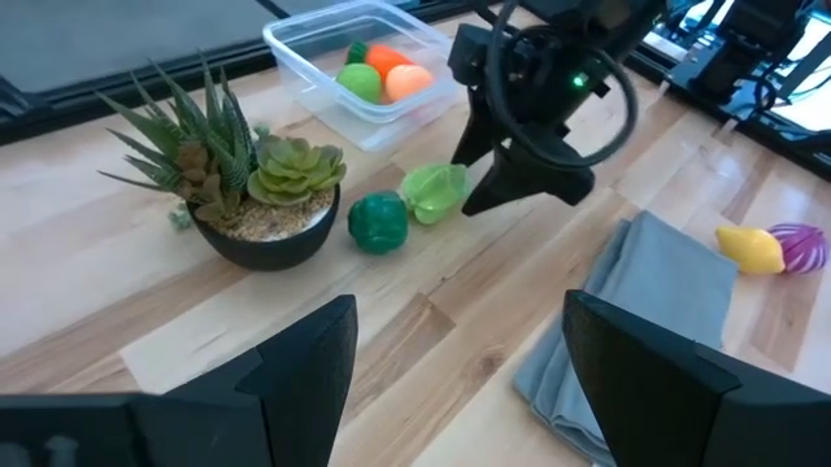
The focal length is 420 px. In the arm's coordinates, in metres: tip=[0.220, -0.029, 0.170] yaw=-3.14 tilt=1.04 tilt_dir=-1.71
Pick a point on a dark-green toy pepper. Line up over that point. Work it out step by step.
Dark-green toy pepper: pixel (377, 212)
Spot straight below the gripper: (362, 458)
Offset right in the picture ≈ -0.008 m (measured parallel to the ground, though from here the point appears right of the landing spot)
Offset up in the picture ≈ 0.163 m
Picture right, in the arm's axes = (cos(yaw), sin(yaw)) = (cos(-3.14), sin(-3.14)) = (-1.000, -0.002)
Picture up, in the arm's axes = (-sin(yaw), cos(yaw)) = (0.002, -1.000)
Move = offset right × picture right + offset up × picture up = -0.008 × (-1.000, -0.002) + 0.163 × (0.002, -1.000) = (0.008, -0.163) m
Target = tip + move = (0.220, -0.029) + (0.008, -0.163) = (0.228, -0.192) m
Length of the move = √(0.008² + (-0.163)²) = 0.163 m
Lined up already (within 0.02 m)? 0.163 ≥ 0.02, so no
